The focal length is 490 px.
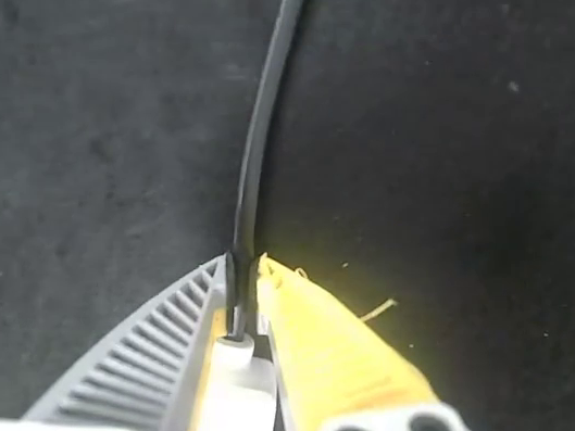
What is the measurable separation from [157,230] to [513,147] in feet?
0.284

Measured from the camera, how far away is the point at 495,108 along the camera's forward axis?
0.113 metres

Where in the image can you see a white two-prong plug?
(235, 377)

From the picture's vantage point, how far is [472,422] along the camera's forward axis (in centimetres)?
14.5

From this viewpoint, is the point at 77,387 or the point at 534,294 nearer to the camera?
the point at 77,387

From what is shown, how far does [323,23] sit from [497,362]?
0.101m

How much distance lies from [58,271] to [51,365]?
0.027 meters

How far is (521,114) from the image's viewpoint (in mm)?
114

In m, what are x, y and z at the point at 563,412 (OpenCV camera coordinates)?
(0.080, 0.057, 0.145)

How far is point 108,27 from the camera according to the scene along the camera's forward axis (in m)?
0.102

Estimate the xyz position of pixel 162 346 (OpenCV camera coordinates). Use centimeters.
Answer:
(-2.3, 2.5, 9.4)

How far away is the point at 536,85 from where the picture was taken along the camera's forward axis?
0.111 metres

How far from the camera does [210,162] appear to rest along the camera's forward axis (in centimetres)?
11.3

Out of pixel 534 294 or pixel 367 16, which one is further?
pixel 534 294

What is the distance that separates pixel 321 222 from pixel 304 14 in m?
0.047

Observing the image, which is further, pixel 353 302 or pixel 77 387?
pixel 353 302

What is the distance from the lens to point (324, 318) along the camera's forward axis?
105 millimetres

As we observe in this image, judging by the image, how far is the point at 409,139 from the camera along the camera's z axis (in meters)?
0.114
